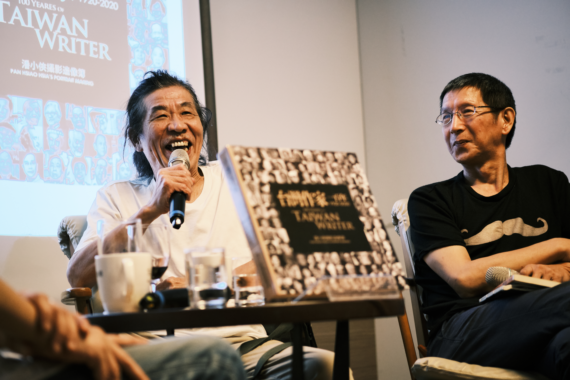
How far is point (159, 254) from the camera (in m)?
2.28
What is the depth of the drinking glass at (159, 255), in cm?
232.0
